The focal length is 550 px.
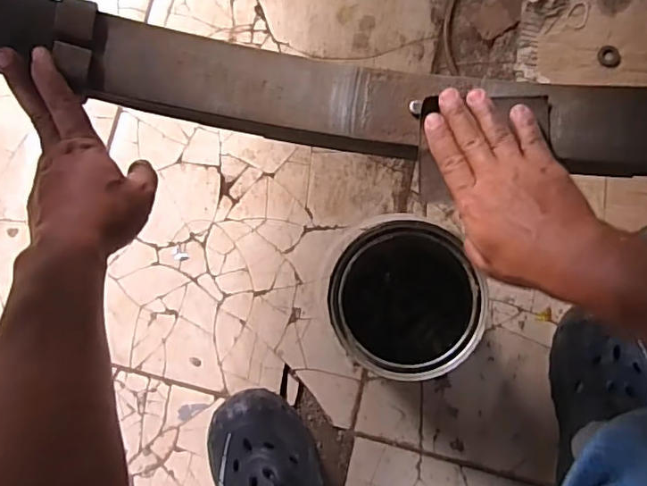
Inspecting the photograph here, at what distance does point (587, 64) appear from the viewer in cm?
69.1

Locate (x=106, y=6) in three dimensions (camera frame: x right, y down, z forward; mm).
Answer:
(-302, -329, 773)

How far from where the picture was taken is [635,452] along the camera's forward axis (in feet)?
1.54

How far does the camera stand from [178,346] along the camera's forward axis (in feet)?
2.31

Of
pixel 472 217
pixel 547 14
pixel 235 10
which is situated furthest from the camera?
pixel 235 10

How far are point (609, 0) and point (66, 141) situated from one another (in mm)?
666

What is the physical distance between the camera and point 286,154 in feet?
2.40

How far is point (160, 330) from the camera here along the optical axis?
27.97 inches

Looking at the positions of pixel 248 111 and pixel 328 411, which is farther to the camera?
pixel 328 411

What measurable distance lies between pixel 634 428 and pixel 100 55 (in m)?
0.54

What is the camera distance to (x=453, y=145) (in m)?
0.43

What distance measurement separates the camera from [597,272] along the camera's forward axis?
330 mm

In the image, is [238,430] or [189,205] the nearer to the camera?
[238,430]

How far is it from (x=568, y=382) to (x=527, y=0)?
474 millimetres

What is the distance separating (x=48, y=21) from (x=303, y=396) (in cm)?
47.5

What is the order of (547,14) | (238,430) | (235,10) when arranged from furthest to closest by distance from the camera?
(235,10) > (547,14) > (238,430)

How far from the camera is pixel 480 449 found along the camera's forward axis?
2.085ft

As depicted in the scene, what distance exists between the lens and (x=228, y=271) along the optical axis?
0.72 m

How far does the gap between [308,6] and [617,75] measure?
0.41 metres

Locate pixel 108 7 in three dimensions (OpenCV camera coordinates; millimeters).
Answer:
(-301, -329, 775)

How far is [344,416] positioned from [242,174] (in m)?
0.34

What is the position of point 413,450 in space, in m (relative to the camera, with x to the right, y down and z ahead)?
(0.105, 0.243, 0.642)

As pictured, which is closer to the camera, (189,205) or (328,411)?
(328,411)
